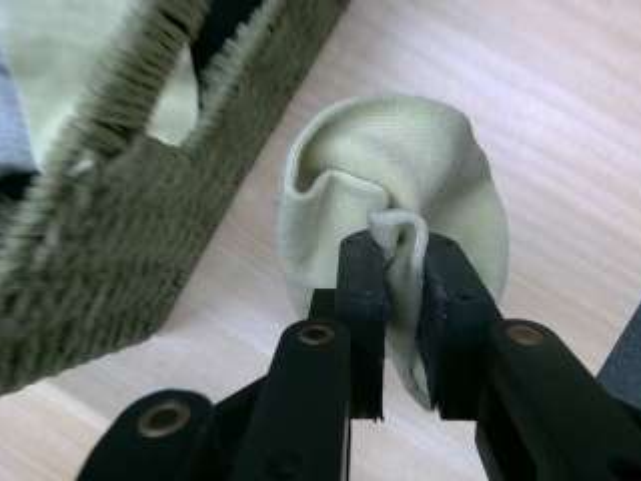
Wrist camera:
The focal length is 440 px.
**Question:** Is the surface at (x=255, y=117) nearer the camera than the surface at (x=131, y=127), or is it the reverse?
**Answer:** surface at (x=131, y=127)

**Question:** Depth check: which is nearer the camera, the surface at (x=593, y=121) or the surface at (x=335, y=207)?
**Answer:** surface at (x=335, y=207)

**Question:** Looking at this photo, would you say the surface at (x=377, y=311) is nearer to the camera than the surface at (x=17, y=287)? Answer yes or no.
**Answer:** Yes

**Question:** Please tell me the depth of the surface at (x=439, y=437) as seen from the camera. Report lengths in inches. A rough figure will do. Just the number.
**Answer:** 8

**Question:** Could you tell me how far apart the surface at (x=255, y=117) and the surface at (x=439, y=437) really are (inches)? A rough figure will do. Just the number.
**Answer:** 7

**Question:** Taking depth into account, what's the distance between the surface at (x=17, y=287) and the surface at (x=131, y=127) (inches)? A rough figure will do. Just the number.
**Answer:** 2

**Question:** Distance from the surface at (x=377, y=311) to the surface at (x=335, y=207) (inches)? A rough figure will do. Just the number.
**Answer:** 2

